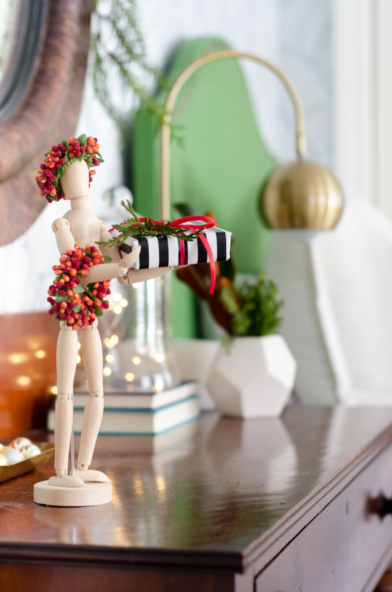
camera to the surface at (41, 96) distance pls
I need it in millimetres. 1214 millimetres
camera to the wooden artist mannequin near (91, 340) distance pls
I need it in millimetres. 901 millimetres
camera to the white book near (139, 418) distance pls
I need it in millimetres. 1207 millimetres
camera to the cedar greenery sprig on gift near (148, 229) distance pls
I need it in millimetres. 895 millimetres
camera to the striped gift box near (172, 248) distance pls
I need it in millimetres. 888 millimetres
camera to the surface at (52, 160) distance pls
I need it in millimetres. 894 millimetres
